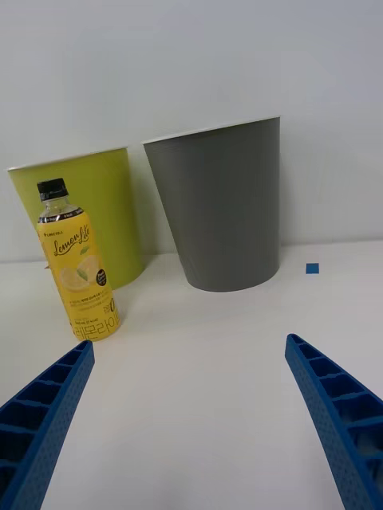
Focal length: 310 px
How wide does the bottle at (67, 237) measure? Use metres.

Probably around 0.057 metres.

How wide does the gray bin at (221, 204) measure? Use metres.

Probably around 0.165 metres.

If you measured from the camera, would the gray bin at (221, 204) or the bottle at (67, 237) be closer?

The bottle is nearer.

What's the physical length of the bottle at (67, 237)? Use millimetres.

206 millimetres or so.

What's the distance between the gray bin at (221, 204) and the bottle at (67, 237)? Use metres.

roughly 0.196 metres

